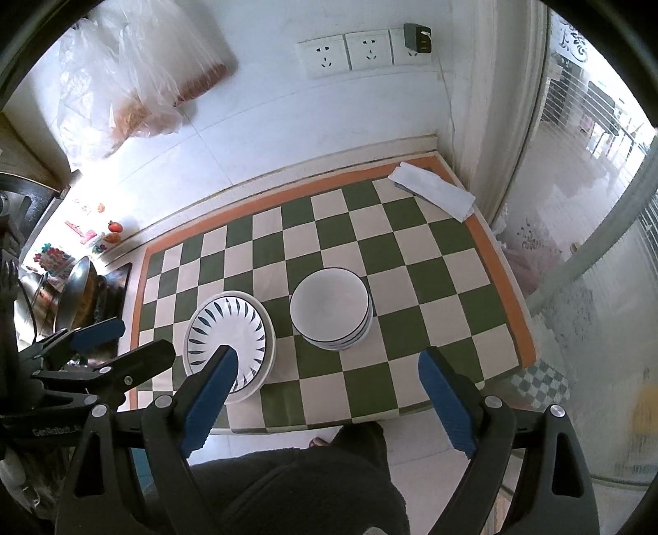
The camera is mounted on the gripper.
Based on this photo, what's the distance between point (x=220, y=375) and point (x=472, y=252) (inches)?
Approximately 19.2 inches.
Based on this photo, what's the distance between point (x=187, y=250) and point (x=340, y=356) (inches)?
Approximately 19.5 inches.
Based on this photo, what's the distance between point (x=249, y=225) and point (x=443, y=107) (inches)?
Approximately 22.4 inches.
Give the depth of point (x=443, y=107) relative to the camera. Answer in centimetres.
I'd estimate 46.7 centimetres.
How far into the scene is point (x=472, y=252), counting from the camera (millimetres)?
The depth is 441 millimetres.
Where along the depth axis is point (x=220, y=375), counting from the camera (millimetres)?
Roughly 95 millimetres.
